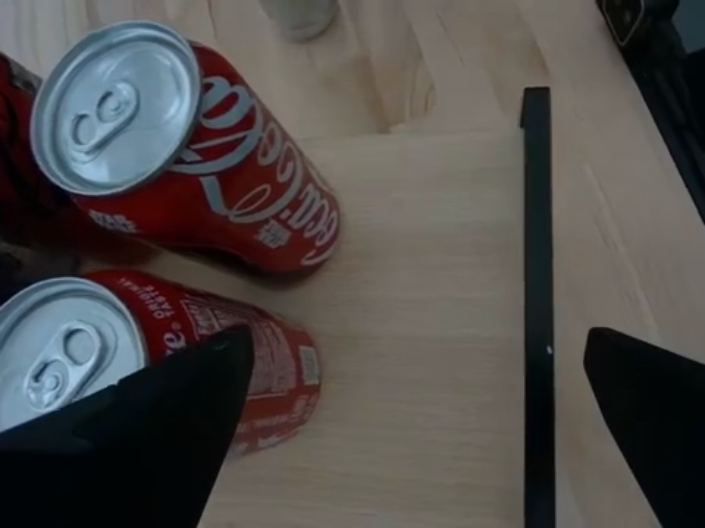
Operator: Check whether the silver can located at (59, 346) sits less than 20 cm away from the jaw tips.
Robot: Yes.
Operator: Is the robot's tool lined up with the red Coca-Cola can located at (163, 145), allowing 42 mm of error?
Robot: No.
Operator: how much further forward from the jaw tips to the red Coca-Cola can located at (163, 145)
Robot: Looks like 31 mm.
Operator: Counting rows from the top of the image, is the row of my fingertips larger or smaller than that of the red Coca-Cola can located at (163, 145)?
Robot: The row number is larger for the fingertips.
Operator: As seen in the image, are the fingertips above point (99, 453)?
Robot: Yes.
